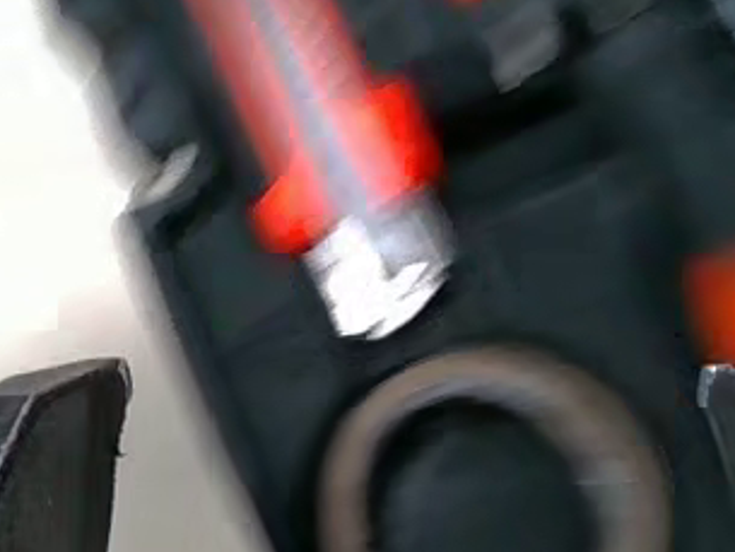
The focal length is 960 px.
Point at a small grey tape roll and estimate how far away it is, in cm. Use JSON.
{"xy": [492, 507], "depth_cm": 14.0}
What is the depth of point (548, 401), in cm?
14.0
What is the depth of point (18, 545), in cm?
6.9
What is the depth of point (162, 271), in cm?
15.1
